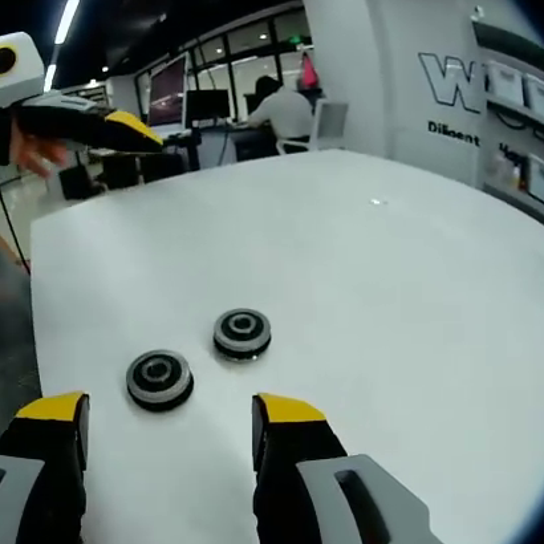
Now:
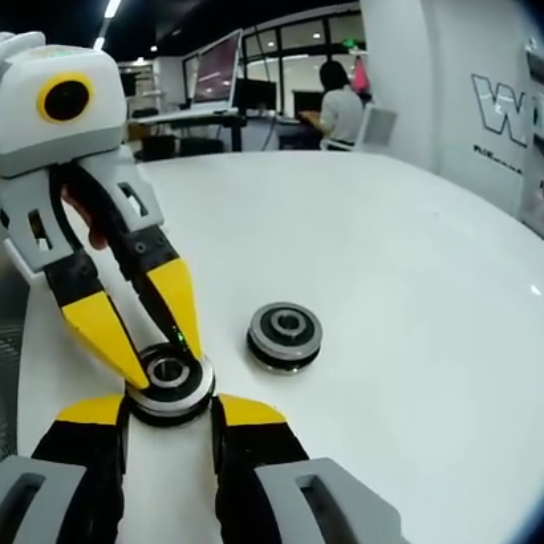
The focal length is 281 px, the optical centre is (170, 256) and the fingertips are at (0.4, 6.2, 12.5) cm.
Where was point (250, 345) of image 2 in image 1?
[215, 344]
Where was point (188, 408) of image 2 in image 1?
[176, 396]
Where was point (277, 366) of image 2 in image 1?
[239, 357]
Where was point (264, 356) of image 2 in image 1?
[227, 350]
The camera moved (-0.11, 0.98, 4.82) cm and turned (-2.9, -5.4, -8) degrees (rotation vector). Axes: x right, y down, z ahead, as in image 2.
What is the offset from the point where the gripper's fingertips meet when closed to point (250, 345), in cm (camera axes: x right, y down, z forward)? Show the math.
Same point in image 1: (215, 344)
Lens distortion: too large to triangulate
Estimated depth ≈ 14.4 cm
Right of the camera ≈ 4.3 cm
Down from the camera ≈ 4.9 cm
From the fingertips = (right, down, depth) - fingertips = (4.3, 4.9, 14.4) - (0.4, 6.2, 12.5) = (3.9, -1.3, 1.9) cm
If I closed now, would that point be between the fingertips? no
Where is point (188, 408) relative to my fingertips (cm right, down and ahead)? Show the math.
Same point in image 1: (176, 396)
Lens distortion: large, but it mostly cancels out here
Corrected for the turn = (176, 396) rotated by (2.9, 5.4, 8) degrees = (184, 380)
Parallax in y = 380 - 408 = -28 px
Pixels from centre = 380 - 256 = 124 px
Depth = (focal length · move down - pixels from centre · move ahead) / parallax = (281 · 0.98 - 124 · 4.82) / (-28) = (275.38 - 597.68) / (-28) = -322.3 / (-28) = 11.5 cm
Right of the camera ≈ 0.8 cm
Down from the camera ≈ 7.0 cm
From the fingertips = (right, down, depth) - fingertips = (0.8, 7.0, 11.5) - (0.4, 6.2, 12.5) = (0.4, 0.8, -1.0) cm
If I closed now, would that point be between the fingertips? yes
